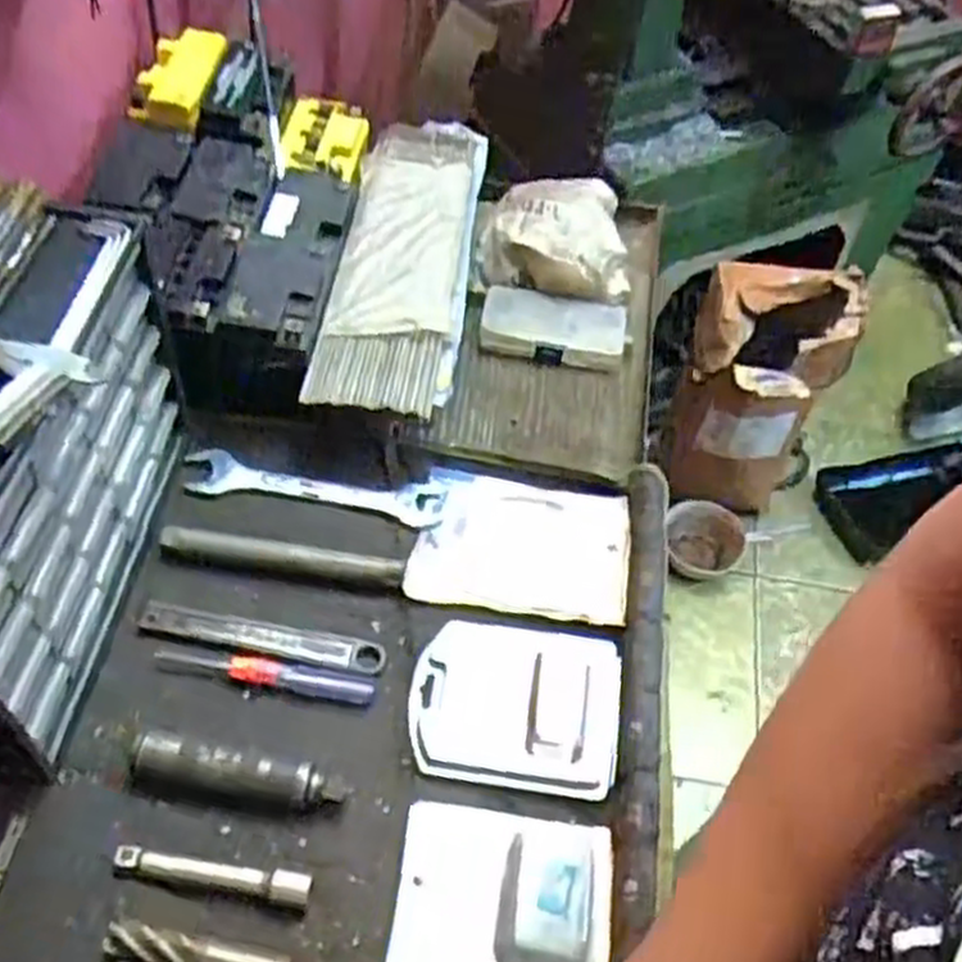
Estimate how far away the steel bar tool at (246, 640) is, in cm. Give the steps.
Opposite edges: (138, 616), (385, 661)
Real size across the line of sight ≈ 17.8 cm
Size in pixels = √((385 - 138)² + (661 - 616)²) = 251 px
Focal length ≈ 960 px
Distance from the camera = focal length × real size / size in pixels = 960 × 17.8 / 251 = 68.1 cm
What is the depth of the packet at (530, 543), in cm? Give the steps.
Opposite edges: (418, 536), (630, 565)
Real size across the line of sight ≈ 16.6 cm
Size in pixels = √((630 - 418)² + (565 - 536)²) = 214 px
Distance from the camera = focal length × real size / size in pixels = 960 × 16.6 / 214 = 74.5 cm
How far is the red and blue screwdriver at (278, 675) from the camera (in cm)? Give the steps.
Opposite edges: (155, 654), (373, 694)
Real size across the line of sight ≈ 15.2 cm
Size in pixels = √((373 - 155)² + (694 - 654)²) = 222 px
Distance from the camera = focal length × real size / size in pixels = 960 × 15.2 / 222 = 65.7 cm
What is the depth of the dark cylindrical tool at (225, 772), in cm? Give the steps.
Opposite edges: (128, 750), (347, 797)
Real size across the line of sight ≈ 14.3 cm
Size in pixels = √((347 - 128)² + (797 - 750)²) = 224 px
Distance from the camera = focal length × real size / size in pixels = 960 × 14.3 / 224 = 61.3 cm
